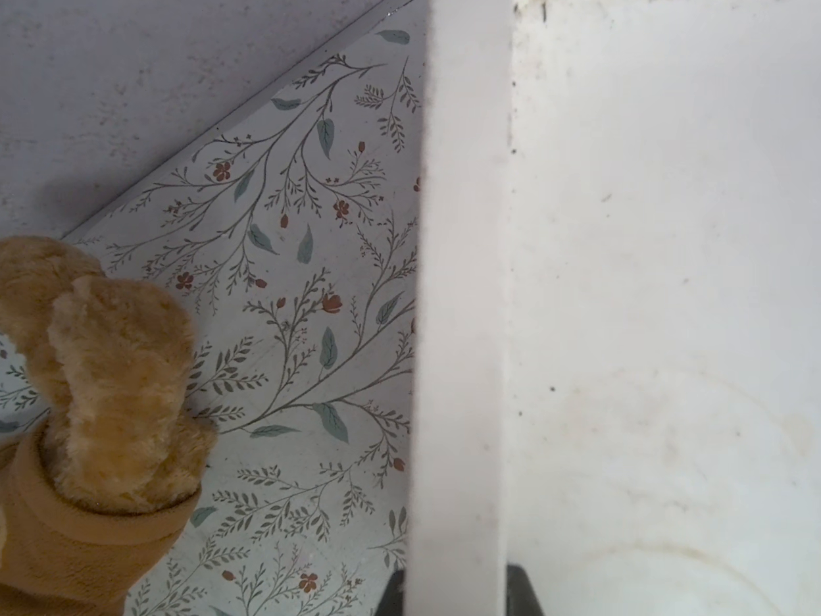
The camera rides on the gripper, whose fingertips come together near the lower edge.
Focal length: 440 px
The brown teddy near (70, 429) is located 28 centimetres from the end effector's fingertips.
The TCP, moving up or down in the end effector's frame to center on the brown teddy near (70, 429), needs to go 7 centimetres down.
